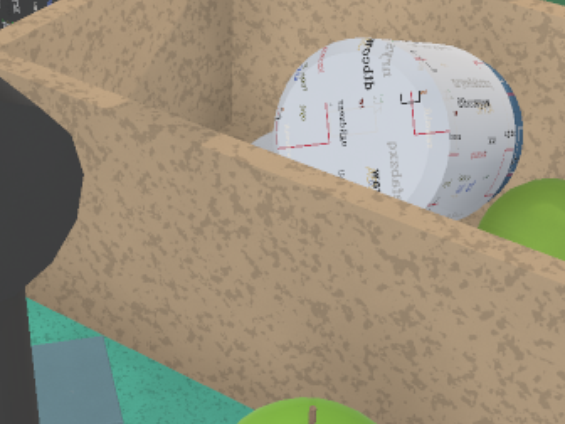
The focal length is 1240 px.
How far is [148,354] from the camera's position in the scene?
0.547 m

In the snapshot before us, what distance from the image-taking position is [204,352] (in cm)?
52.5

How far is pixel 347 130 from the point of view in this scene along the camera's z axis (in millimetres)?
508

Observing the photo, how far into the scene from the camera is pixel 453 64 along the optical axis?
1.713 feet

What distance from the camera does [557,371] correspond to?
422 millimetres

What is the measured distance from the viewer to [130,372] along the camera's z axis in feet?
1.771

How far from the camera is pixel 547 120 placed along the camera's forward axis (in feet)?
1.970

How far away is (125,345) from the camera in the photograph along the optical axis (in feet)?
1.819

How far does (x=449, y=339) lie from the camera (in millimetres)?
443
